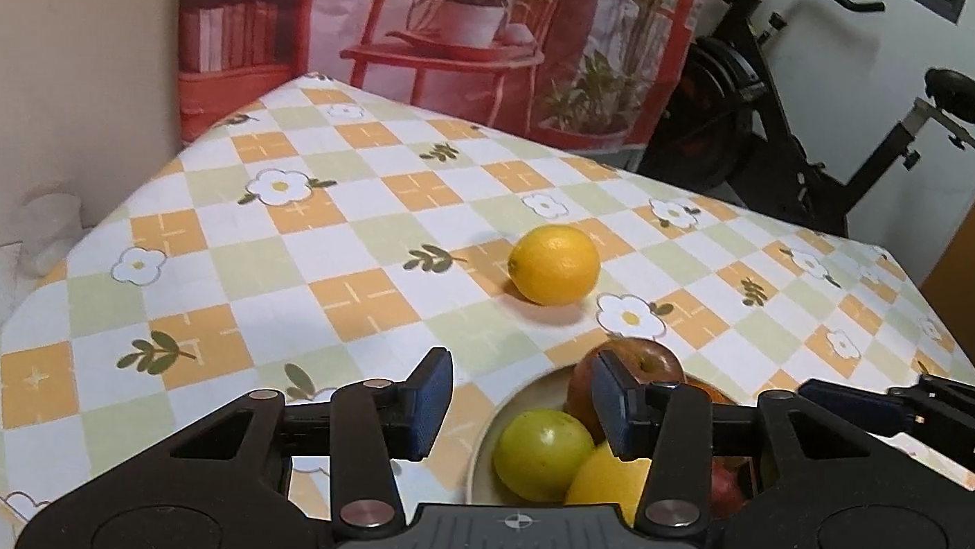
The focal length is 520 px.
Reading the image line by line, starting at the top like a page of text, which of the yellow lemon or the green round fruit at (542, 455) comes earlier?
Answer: The yellow lemon.
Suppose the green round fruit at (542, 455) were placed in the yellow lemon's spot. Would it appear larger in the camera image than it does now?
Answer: No.
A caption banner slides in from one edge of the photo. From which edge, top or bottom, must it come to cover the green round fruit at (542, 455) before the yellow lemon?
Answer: Bottom.
